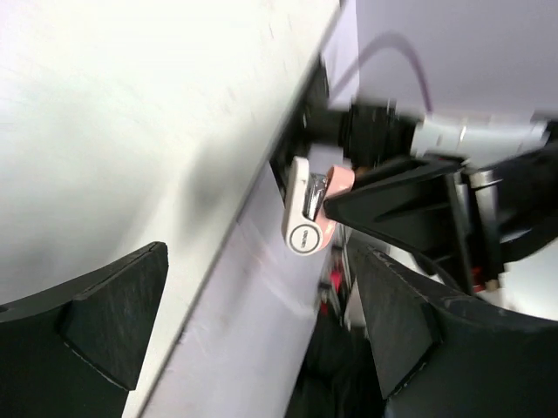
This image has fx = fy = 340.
Prompt: Estimate the camera's range to the spot at pixel (x=26, y=276).
[A] 9.2 centimetres
[B] 18.4 centimetres
Response: [B] 18.4 centimetres

Prompt: Which object has the greater depth, the spot at pixel (x=189, y=331) or the spot at pixel (x=461, y=212)?
[A] the spot at pixel (x=461, y=212)
[B] the spot at pixel (x=189, y=331)
Response: [B] the spot at pixel (x=189, y=331)

Prompt: Tell me how far into the scene the spot at pixel (x=433, y=342) sits, measured from the camera.
[A] 7.6 centimetres
[B] 15.1 centimetres
Response: [A] 7.6 centimetres

Prompt: Give me the depth of the spot at pixel (x=43, y=98).
[A] 17.2 centimetres
[B] 8.4 centimetres
[C] 4.1 centimetres
Response: [A] 17.2 centimetres

Prompt: Is the spot at pixel (x=26, y=15) less than 31 centimetres away from where the picture was taken?
[A] Yes
[B] No
Response: [A] Yes

Prompt: What distance separates the spot at pixel (x=43, y=98) from the spot at pixel (x=427, y=199)?
[A] 15.9 centimetres
[B] 22.9 centimetres
[C] 33.2 centimetres
Response: [B] 22.9 centimetres

